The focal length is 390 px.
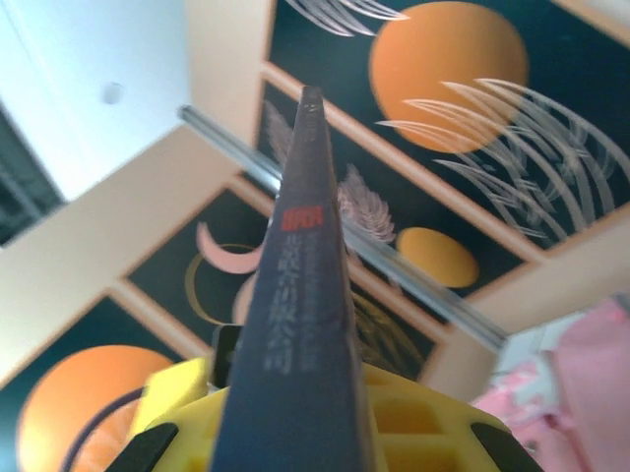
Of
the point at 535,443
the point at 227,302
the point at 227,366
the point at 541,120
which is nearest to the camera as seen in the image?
the point at 227,366

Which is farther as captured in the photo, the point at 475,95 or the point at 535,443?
the point at 475,95

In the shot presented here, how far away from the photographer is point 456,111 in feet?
1.90

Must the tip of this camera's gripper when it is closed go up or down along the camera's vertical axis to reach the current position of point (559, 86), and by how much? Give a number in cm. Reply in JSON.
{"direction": "up", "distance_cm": 22.5}

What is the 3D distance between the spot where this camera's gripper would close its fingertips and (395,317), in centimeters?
81.0

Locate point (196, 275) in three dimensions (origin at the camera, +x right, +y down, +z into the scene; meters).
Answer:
(-0.247, 0.075, 0.811)

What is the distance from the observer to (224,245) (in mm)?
856

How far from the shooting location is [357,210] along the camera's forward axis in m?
0.88

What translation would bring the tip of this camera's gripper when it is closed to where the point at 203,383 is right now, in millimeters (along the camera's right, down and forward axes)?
(-44, 20, 54)

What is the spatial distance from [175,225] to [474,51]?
654 millimetres

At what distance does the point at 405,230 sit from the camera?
32.83 inches

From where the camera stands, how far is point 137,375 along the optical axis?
703 millimetres

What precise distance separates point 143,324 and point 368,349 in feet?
1.50

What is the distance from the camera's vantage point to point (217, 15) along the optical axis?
717mm

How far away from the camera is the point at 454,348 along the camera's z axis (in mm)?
863

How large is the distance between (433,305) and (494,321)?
0.13 m

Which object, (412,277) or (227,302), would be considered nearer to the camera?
(227,302)

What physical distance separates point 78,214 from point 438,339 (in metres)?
0.82

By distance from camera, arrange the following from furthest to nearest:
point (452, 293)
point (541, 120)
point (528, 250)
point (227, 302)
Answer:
point (452, 293)
point (227, 302)
point (528, 250)
point (541, 120)

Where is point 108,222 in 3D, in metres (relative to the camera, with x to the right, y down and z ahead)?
(-0.436, -0.037, 0.817)

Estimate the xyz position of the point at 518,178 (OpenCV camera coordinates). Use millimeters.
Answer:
(314, -95, 596)

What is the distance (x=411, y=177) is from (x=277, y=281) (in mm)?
695

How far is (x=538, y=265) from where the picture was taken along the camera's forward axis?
2.255ft

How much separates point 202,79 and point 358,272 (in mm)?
566

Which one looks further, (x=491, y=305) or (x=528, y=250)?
(x=491, y=305)

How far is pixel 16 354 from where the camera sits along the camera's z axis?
67.3 cm

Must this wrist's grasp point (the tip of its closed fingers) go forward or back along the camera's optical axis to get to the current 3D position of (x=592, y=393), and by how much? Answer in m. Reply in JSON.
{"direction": "forward", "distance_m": 0.258}
